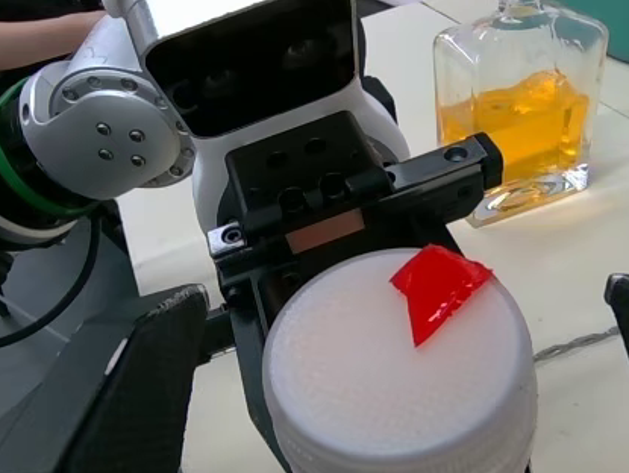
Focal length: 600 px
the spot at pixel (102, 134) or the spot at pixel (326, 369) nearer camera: spot at pixel (326, 369)
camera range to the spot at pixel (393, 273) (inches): 3.4
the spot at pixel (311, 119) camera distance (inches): 5.6
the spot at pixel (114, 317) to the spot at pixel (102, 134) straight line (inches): 6.1
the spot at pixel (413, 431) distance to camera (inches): 2.7
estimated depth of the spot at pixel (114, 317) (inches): 3.2
